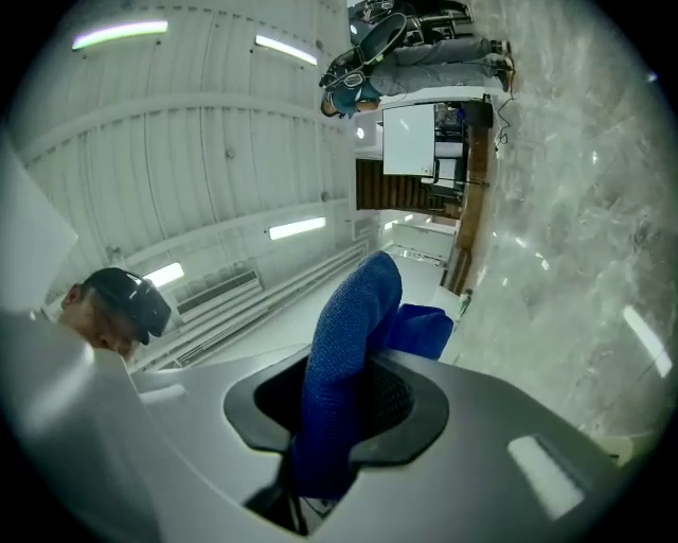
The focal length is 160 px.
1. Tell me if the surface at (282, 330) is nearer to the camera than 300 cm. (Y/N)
Y.
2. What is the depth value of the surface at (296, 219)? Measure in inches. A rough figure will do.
Roughly 110 in.
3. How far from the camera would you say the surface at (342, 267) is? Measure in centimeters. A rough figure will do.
Roughly 376 cm.
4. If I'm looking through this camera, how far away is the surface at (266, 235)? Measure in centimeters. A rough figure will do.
Roughly 246 cm.
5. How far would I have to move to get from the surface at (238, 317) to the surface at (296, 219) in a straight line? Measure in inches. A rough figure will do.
Roughly 75 in.
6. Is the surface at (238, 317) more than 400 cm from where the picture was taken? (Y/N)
N.
